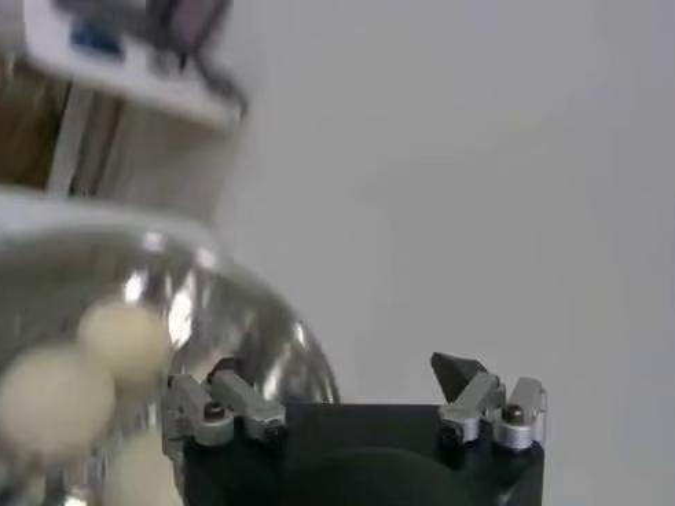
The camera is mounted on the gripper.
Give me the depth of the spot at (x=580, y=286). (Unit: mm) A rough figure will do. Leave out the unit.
398
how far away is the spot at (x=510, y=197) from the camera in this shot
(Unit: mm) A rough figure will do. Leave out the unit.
455
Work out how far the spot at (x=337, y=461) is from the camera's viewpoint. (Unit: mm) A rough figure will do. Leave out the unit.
131
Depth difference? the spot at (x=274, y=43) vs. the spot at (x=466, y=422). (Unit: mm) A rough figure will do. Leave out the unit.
686
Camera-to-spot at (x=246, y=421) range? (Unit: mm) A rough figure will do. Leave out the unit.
149
